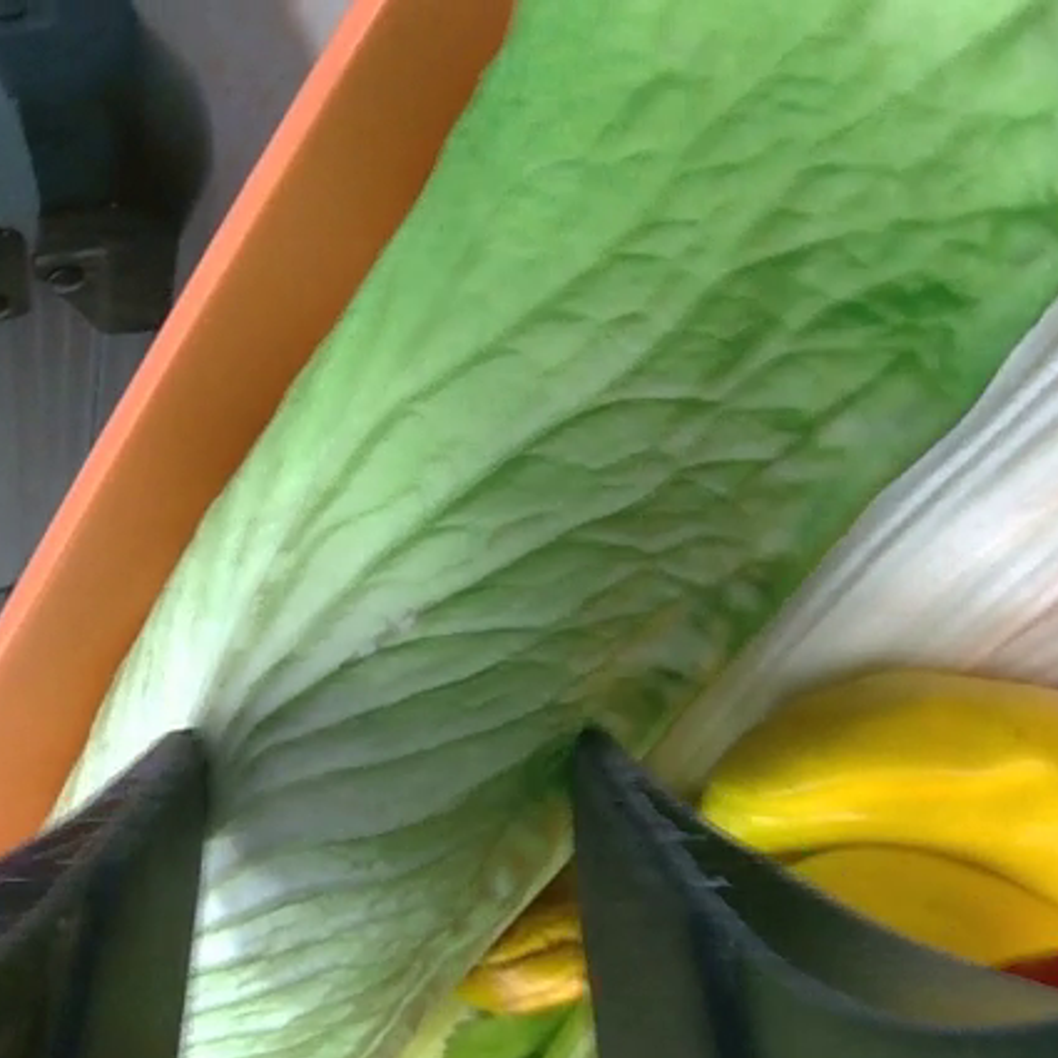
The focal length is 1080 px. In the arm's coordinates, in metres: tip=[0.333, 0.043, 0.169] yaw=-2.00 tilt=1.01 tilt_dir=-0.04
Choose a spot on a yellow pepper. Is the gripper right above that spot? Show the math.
Yellow pepper: pixel (962, 797)
Spot straight below the gripper: (395, 753)
Offset right in the picture: about 0.067 m
Offset up in the picture: about -0.009 m
Picture right, in the arm's axes = (cos(yaw), sin(yaw)) = (cos(-2.00), sin(-2.00)) = (-0.416, -0.909)
Picture up, in the arm's axes = (-sin(yaw), cos(yaw)) = (0.909, -0.416)
Move = offset right * picture right + offset up * picture up = 0.067 * (-0.416, -0.909) + (-0.009) * (0.909, -0.416) = (-0.036, -0.057) m
Goal = tip + move = (0.333, 0.043) + (-0.036, -0.057) = (0.297, -0.014) m
Length of the move = sqrt((-0.036)^2 + (-0.057)^2) = 0.067 m
Lined up (within 0.02 m)? 0.067 >= 0.02, so no
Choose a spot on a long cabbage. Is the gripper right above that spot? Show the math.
Long cabbage: pixel (755, 222)
Spot straight below the gripper: (395, 753)
Offset right in the picture: about 0.051 m
Offset up in the picture: about 0.062 m
Picture right, in the arm's axes = (cos(yaw), sin(yaw)) = (cos(-2.00), sin(-2.00)) = (-0.416, -0.909)
Picture up, in the arm's axes = (-sin(yaw), cos(yaw)) = (0.909, -0.416)
Move = offset right * picture right + offset up * picture up = 0.051 * (-0.416, -0.909) + 0.062 * (0.909, -0.416) = (0.035, -0.072) m
Goal = tip + move = (0.333, 0.043) + (0.035, -0.072) = (0.368, -0.029) m
Length of the move = sqrt(0.035^2 + (-0.072)^2) = 0.080 m
Lined up (within 0.02 m)? 0.080 >= 0.02, so no
